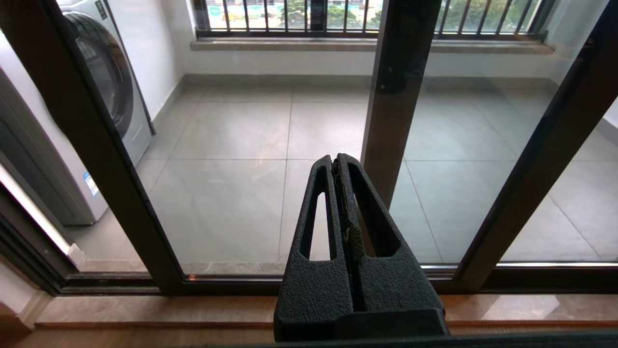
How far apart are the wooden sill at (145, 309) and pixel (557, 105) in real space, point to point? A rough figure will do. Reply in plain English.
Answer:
A string stretched from the wooden sill at (145, 309) to pixel (557, 105) would measure 118 centimetres.
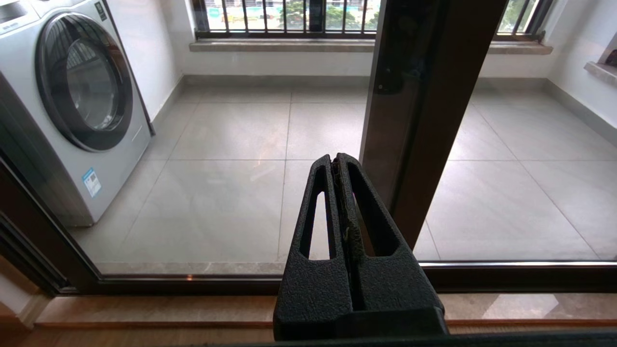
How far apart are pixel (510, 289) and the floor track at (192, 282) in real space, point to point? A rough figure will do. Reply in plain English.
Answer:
A string stretched from pixel (510, 289) to the floor track at (192, 282) would measure 107 centimetres.
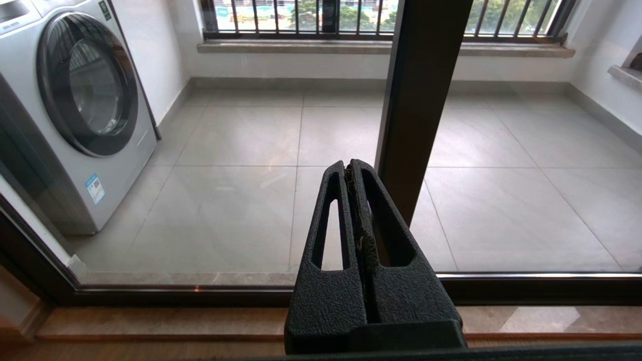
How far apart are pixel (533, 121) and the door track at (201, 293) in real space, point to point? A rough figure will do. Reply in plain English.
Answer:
A string stretched from pixel (533, 121) to the door track at (201, 293) would measure 210 centimetres.
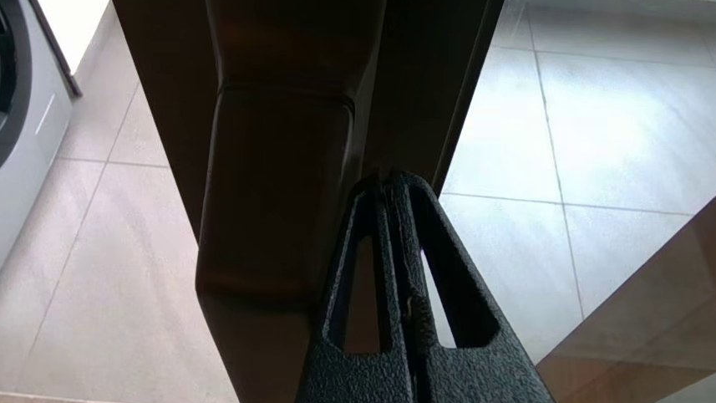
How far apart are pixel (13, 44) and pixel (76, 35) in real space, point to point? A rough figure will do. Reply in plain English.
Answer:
A string stretched from pixel (13, 44) to pixel (76, 35) would measure 42 centimetres.
